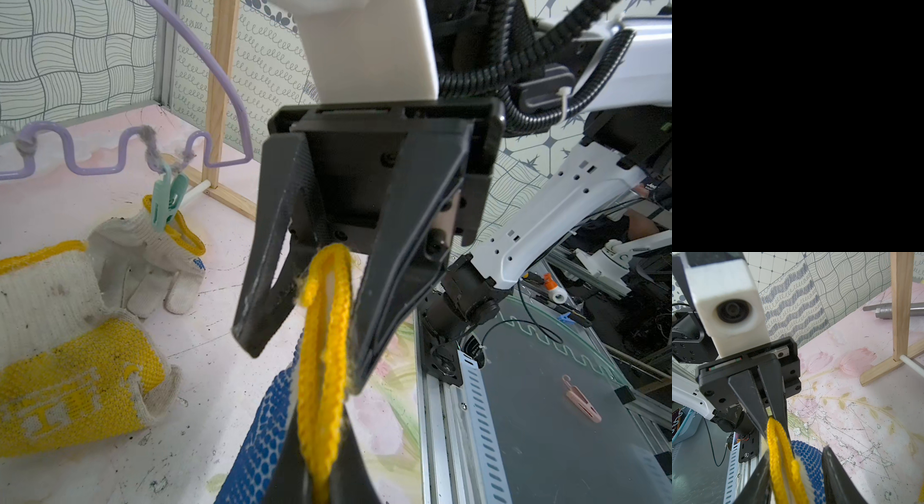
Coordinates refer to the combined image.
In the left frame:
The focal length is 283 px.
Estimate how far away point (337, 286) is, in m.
0.088
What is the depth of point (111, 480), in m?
0.233
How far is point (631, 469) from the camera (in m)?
0.488
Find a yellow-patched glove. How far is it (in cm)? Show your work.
Location: (43, 331)
Edges: (29, 253), (77, 445)
Size in the image = sqrt((77 - 29)^2 + (445 - 253)^2) = 198 px
Physical size ≈ 14.0 cm
Distance = focal length * physical size / size in the image = 283 * 14.0 / 198 = 20.0 cm
